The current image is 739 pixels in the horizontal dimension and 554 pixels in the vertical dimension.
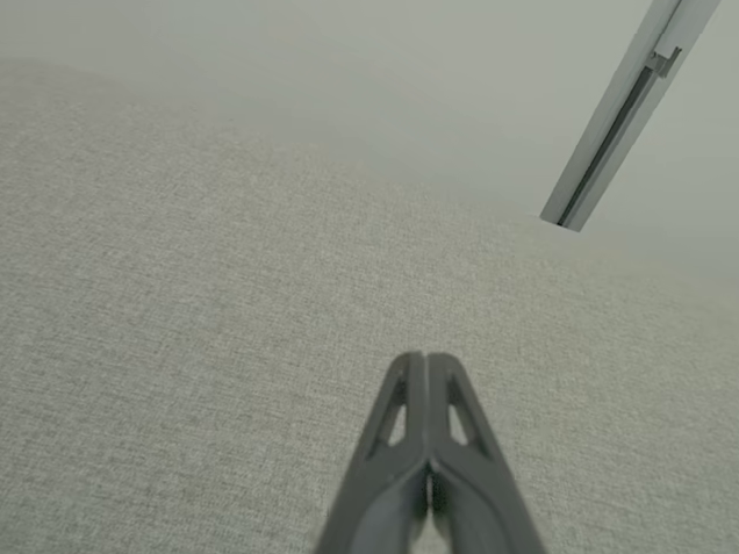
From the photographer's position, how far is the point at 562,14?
0.677 meters

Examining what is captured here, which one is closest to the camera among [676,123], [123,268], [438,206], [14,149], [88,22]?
[123,268]

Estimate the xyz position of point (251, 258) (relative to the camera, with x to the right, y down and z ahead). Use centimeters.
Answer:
(-5.8, -0.9, 29.9)

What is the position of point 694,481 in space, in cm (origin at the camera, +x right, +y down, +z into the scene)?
(15.6, 9.8, 24.9)

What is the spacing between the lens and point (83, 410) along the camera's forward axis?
20.6 centimetres

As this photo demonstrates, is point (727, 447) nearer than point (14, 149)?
Yes

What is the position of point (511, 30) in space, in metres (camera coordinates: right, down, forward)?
(0.174, -0.298, 0.696)

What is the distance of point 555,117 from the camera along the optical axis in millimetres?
739

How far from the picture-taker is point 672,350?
33.8 centimetres

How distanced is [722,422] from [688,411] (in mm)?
22

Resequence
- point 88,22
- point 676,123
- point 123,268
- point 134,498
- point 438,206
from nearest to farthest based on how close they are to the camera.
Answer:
point 134,498 < point 123,268 < point 438,206 < point 676,123 < point 88,22

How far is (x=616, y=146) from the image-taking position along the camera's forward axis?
73.8cm

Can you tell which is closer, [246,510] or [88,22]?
[246,510]

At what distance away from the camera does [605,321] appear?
345 mm

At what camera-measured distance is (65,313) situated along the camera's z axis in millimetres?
240

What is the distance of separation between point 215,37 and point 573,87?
0.452m

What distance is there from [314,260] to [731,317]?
33.3 cm

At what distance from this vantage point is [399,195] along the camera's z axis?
423 millimetres

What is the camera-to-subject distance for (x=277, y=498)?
0.641 feet

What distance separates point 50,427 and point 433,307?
0.594 ft

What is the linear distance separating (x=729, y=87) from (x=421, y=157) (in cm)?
39.7

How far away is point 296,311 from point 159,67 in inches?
24.84

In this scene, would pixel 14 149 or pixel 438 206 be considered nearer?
pixel 14 149
